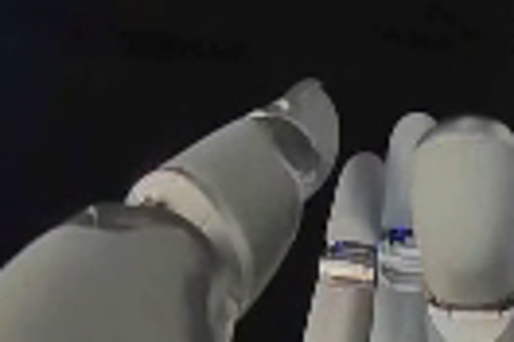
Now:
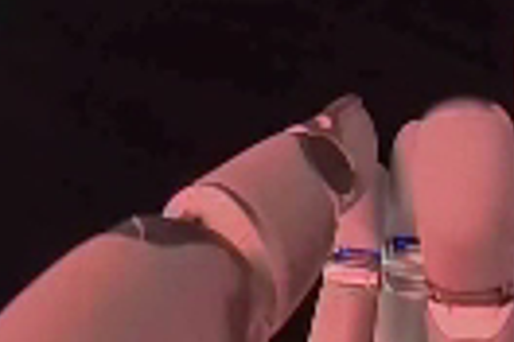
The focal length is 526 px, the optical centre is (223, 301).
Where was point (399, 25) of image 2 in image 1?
out of view
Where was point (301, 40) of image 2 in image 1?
out of view
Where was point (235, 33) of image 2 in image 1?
out of view
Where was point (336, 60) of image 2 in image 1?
out of view
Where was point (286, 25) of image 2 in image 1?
out of view
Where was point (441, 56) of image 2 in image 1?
out of view
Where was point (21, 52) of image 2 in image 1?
out of view
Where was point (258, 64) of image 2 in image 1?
out of view
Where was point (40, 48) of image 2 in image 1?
out of view
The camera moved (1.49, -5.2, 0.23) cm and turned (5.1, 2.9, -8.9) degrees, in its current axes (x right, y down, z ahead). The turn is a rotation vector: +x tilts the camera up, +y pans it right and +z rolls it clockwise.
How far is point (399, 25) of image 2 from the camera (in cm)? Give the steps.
Match in image 1: out of view, so can't triangulate
Depth ≈ 69.6 cm
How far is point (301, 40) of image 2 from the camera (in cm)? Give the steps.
Match in image 1: out of view, so can't triangulate
Depth ≈ 70.8 cm
